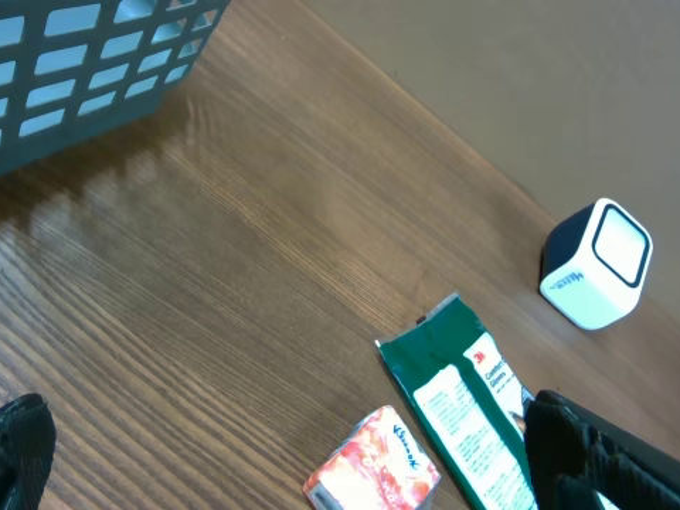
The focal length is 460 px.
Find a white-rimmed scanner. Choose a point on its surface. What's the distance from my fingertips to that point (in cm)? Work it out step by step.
Where the fingertips would meet: pixel (287, 419), depth ~ 9.5 cm
White-rimmed scanner: pixel (597, 254), depth ~ 48.3 cm
Ahead = object depth - fingertip depth = 48.3 - 9.5 = 38.8 cm
Right of the fingertips ~ 32.4 cm
Down from the fingertips ~ -3.6 cm
Straight-line distance = sqrt(ahead**2 + right**2 + down**2) = sqrt(38.8**2 + 32.4**2 + (-3.6)**2) = 50.7 cm
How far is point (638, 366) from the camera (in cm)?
54.1
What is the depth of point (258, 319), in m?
0.308
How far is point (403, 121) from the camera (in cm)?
56.4
